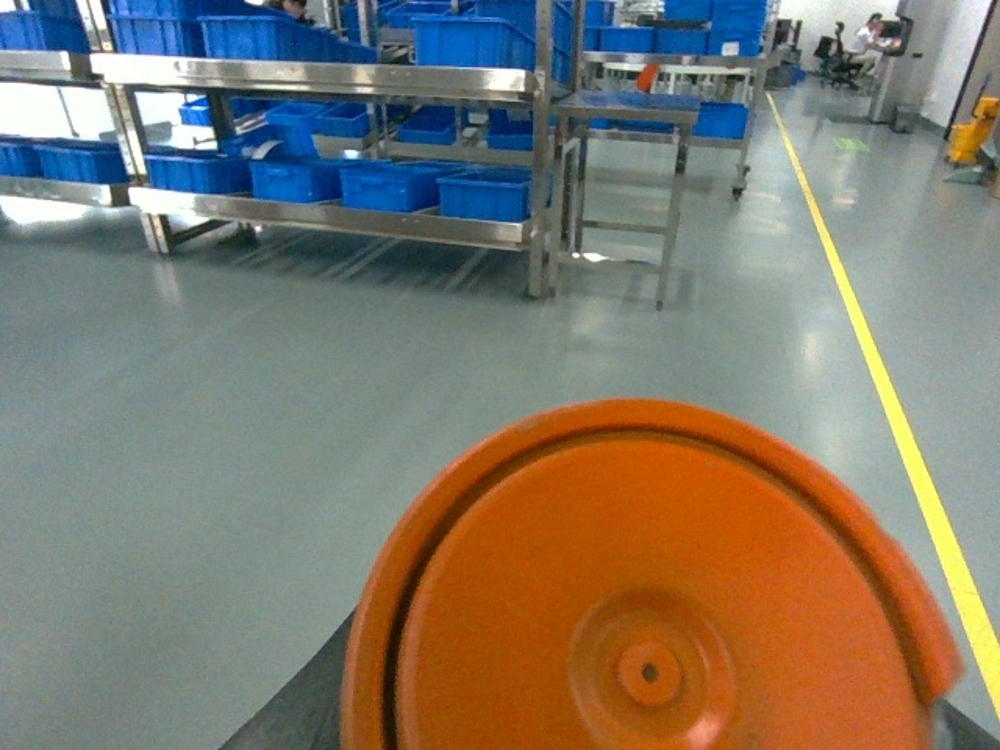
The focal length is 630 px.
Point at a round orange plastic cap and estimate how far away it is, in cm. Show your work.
Location: (649, 586)
Opposite edges: (371, 574), (919, 574)
Apparent size = 919 - 371 = 548 px
Physical size: about 6.4 cm
Depth = focal length * physical size / apparent size = 630 * 6.4 / 548 = 7.4 cm
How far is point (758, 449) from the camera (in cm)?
7.5
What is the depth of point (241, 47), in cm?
240.5
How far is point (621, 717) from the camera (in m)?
0.072
